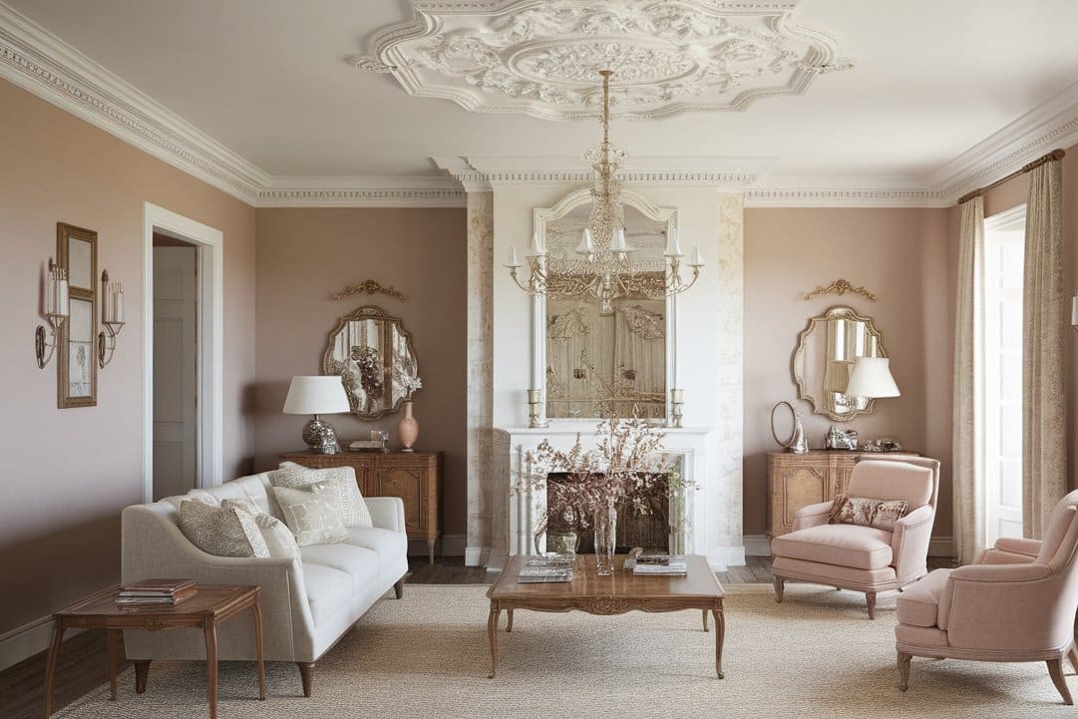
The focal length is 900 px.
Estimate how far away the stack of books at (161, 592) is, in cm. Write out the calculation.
Opposite edges: (118, 593), (196, 592)
True size ~ 33.3 cm
Apparent size = sqrt((196 - 118)**2 + (593 - 592)**2) = 78 px
Depth = focal length * true size / apparent size = 900 * 33.3 / 78 = 384.2 cm
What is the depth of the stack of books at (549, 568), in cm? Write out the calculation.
Opposite edges: (518, 571), (573, 570)
True size ~ 29.6 cm
Apparent size = sqrt((573 - 518)**2 + (571 - 570)**2) = 55 px
Depth = focal length * true size / apparent size = 900 * 29.6 / 55 = 484.4 cm
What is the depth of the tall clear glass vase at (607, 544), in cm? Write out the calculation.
Opposite edges: (607, 504), (604, 575)
True size ~ 39.2 cm
Apparent size = sqrt((607 - 604)**2 + (575 - 504)**2) = 71 px
Depth = focal length * true size / apparent size = 900 * 39.2 / 71 = 496.9 cm
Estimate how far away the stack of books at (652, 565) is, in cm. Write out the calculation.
Opposite edges: (625, 564), (687, 566)
True size ~ 34.2 cm
Apparent size = sqrt((687 - 625)**2 + (566 - 564)**2) = 62 px
Depth = focal length * true size / apparent size = 900 * 34.2 / 62 = 496.5 cm
